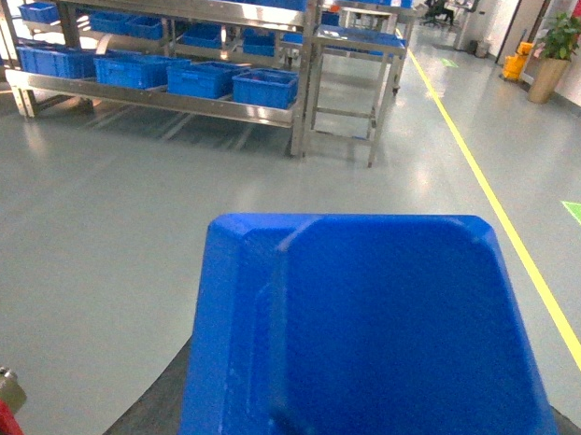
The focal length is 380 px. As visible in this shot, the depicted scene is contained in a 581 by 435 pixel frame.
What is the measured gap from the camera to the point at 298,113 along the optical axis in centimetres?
244.3

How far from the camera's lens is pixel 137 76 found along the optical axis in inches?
92.07

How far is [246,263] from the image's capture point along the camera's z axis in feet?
0.216

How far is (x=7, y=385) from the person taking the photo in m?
0.386

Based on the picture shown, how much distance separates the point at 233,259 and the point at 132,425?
0.112 feet

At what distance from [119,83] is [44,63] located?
0.493 m

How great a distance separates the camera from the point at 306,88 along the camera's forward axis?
2.368m

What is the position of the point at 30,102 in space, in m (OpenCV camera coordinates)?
(-1.817, -0.808, 2.681)

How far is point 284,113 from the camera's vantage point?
7.627ft

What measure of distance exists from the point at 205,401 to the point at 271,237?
0.095ft

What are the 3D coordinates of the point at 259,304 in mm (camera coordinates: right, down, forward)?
(-5, 15, 64)

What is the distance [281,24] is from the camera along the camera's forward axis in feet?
6.767

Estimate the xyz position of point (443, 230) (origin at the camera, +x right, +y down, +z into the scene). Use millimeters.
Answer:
(25, 2, 61)

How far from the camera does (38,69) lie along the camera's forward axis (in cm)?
243.2

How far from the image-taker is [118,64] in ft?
7.616

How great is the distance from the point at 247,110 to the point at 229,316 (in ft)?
7.835

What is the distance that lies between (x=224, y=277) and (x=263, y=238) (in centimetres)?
1.0

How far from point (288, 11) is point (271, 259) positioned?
2247 mm
